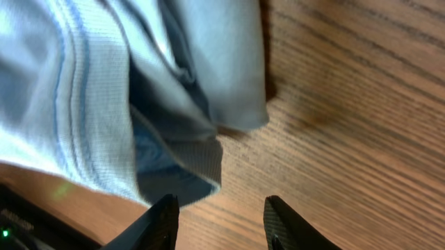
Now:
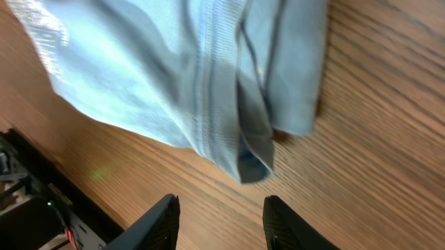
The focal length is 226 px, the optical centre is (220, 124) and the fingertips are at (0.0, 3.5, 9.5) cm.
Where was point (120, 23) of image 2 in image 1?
out of view
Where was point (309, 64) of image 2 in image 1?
[237, 25]
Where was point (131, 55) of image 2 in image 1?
out of view
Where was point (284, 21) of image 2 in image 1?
out of view
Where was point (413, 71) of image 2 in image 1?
[403, 14]
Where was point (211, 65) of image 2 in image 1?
[84, 50]
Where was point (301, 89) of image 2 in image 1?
[235, 64]
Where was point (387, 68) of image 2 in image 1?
[361, 13]
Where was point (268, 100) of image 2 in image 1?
[197, 86]
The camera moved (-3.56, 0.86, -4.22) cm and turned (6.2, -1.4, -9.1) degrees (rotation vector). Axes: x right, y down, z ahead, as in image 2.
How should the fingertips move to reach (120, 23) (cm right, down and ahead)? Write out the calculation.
Match in image 1: out of view, so can't triangulate
Estimated depth ≈ 13.5 cm
Right of the camera = (x − centre x) × depth / focal length = (120 − 220) × 13.5 / 226 = -6.0 cm
Down from the camera = (y − centre y) × depth / focal length = (23 − 124) × 13.5 / 226 = -6.0 cm
From the fingertips = (right, down, depth) − fingertips = (-6.0, -6.0, 13.5) − (0.0, 3.5, 9.5) = (-6.0, -9.5, 4.0) cm
Between the fingers? no
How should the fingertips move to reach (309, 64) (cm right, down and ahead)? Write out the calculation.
Match in image 1: (237, 25)
Lens distortion: small
With the camera's turn undone = (237, 25) rotated by (-6.2, 1.4, 9.1) degrees = (255, 57)
Disparity in x = 255 − 309 = -54 px
Pixels from centre = 255 − 220 = 35 px
Depth = (focal length × move right − pixels from centre × move ahead) / disparity = (226 × (-3.56) − 35 × (-4.22)) / (-54) = (-804.56 − (-147.7)) / (-54) = -656.86 / (-54) = 12.2 cm
Right of the camera = (x − centre x) × depth / focal length = (309 − 220) × 12.2 / 226 = 4.8 cm
Down from the camera = (y − centre y) × depth / focal length = (64 − 124) × 12.2 / 226 = -3.2 cm
From the fingertips = (right, down, depth) − fingertips = (4.8, -3.2, 12.2) − (0.0, 3.5, 9.5) = (4.8, -6.7, 2.7) cm
Between the fingers? no
